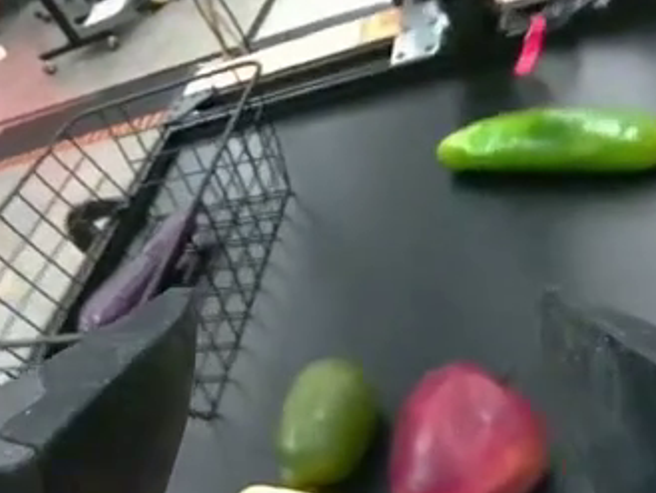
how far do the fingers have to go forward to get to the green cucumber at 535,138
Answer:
about 35.8 cm
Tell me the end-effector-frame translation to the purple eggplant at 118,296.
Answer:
16.8 cm left, 19.4 cm down, 36.7 cm forward
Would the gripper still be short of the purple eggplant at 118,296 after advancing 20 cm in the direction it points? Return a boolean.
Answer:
true
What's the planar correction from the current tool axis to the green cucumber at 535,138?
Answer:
14.9 cm right, 6.1 cm down
